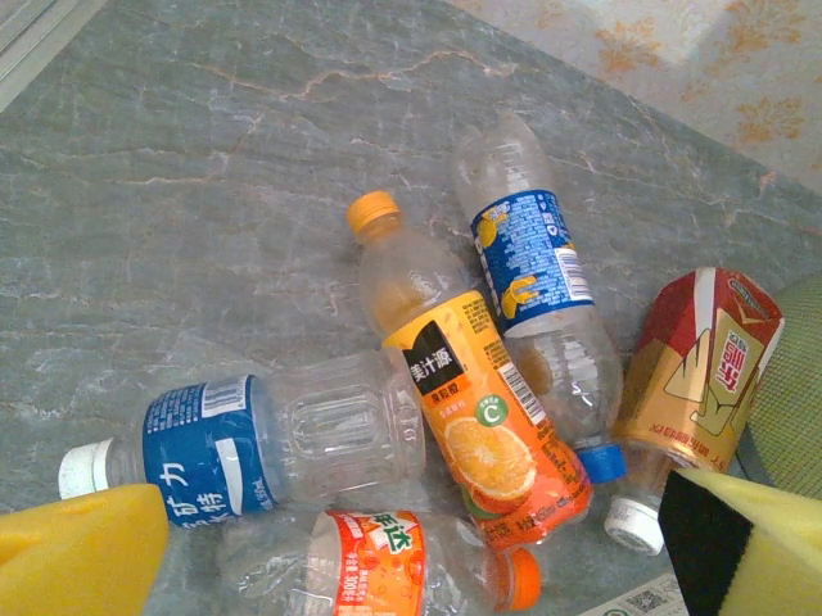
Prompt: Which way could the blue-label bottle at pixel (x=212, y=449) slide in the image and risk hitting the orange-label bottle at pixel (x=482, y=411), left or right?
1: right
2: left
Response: 1

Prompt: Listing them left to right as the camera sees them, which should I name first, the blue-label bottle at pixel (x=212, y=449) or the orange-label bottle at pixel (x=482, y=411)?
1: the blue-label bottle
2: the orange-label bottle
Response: 1

